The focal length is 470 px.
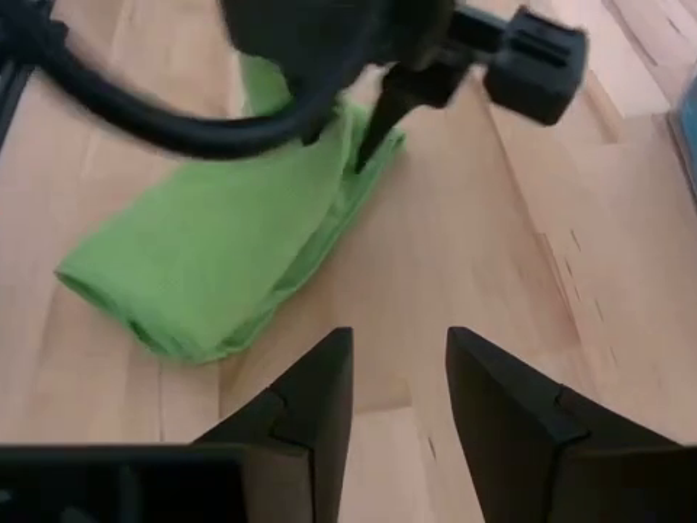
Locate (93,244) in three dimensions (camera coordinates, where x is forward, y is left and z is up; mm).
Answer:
(241, 129, 8)

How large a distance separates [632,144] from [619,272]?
109 millimetres

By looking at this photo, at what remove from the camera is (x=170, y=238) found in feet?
0.823

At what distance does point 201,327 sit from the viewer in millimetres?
227

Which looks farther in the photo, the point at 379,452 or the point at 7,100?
the point at 7,100

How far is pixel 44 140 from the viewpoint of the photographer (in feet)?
1.060

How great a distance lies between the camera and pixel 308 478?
0.056 metres

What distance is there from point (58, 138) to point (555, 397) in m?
0.357

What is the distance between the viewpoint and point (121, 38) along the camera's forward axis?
1.260ft

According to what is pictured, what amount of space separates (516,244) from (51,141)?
1.023 ft

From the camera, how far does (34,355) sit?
0.242 metres

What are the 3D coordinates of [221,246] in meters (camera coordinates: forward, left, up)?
(0.251, 0.067, 0.008)

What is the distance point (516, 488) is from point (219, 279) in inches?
7.70

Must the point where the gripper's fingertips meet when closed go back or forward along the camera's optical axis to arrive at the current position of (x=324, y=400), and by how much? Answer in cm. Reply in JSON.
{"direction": "back", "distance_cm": 3.9}

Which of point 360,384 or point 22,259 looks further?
point 22,259

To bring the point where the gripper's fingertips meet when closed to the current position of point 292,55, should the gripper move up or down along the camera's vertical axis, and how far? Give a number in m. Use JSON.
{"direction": "up", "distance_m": 0.080}

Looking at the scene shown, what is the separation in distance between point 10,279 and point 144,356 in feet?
0.315

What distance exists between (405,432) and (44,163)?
0.283 meters

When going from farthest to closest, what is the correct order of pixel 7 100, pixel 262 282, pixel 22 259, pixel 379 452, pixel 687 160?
pixel 7 100 → pixel 687 160 → pixel 22 259 → pixel 262 282 → pixel 379 452

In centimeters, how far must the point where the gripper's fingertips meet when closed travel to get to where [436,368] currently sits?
13.5

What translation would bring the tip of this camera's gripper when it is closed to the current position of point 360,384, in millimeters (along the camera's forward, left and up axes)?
(123, 7, -41)

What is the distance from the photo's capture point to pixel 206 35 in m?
0.384

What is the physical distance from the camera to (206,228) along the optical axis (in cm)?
25.6

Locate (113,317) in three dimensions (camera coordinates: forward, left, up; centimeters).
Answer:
(25.3, 12.4, -3.0)

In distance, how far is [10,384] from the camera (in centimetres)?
23.5

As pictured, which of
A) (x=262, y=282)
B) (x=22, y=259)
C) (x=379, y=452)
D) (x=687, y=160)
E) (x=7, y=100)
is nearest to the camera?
(x=379, y=452)

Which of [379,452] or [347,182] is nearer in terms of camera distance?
[379,452]
